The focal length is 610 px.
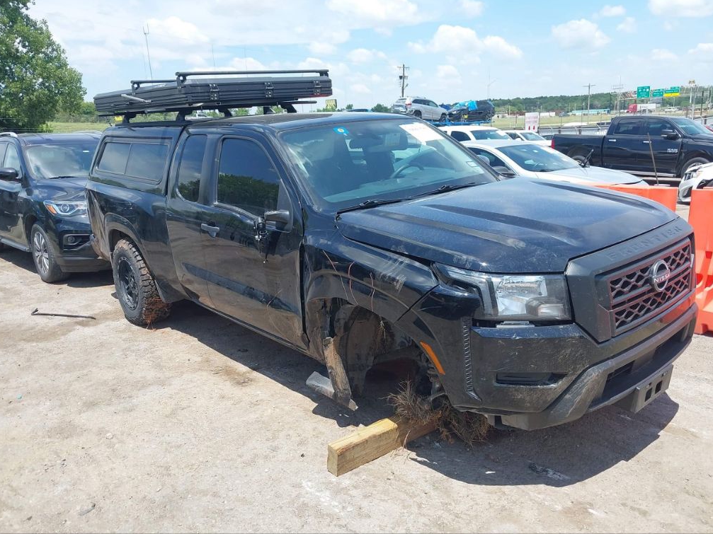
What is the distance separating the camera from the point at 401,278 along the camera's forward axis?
10.2ft

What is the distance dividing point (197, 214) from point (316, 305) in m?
1.54

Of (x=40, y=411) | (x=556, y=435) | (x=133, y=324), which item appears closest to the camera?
(x=556, y=435)

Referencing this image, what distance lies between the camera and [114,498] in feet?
11.2

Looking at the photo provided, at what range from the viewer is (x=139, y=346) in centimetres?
575

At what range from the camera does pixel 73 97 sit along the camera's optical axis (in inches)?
1424

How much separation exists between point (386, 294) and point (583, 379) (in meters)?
1.05

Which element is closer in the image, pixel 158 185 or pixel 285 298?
pixel 285 298

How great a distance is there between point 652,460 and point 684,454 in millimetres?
207

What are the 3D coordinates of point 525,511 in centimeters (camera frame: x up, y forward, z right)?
(-124, 308, 85)

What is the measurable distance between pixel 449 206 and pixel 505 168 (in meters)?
6.80

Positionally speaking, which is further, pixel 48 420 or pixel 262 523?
pixel 48 420

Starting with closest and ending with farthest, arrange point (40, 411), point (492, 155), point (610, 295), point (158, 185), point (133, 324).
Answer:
point (610, 295)
point (40, 411)
point (158, 185)
point (133, 324)
point (492, 155)

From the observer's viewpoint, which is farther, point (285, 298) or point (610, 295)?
point (285, 298)

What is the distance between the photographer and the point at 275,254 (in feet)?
13.2

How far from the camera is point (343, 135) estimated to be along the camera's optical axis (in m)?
4.40

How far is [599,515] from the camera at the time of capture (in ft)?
9.89

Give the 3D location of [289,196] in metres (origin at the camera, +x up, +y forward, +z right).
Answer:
(0.46, 3.92, -0.43)

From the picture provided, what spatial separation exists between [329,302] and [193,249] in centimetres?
168

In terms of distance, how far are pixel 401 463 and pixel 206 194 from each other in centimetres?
250

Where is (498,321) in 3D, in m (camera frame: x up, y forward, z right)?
(-0.26, 2.89, 0.67)

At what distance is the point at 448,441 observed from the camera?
3.79m

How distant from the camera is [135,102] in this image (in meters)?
6.05
